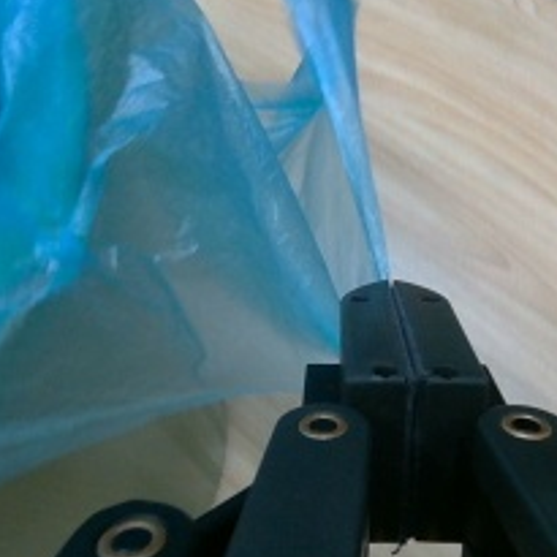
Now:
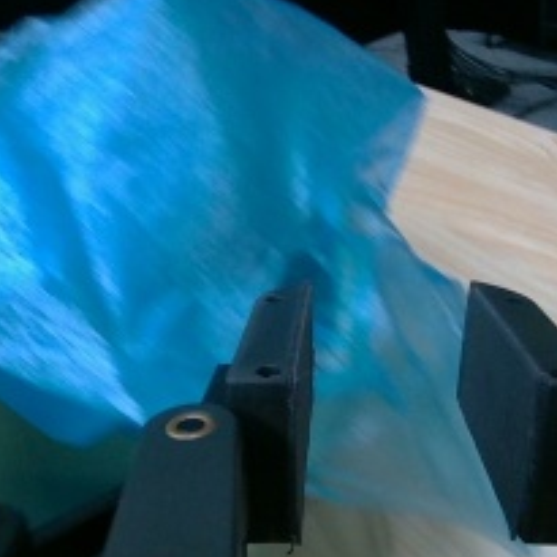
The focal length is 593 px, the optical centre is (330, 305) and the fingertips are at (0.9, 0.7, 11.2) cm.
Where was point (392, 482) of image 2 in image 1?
[236, 382]
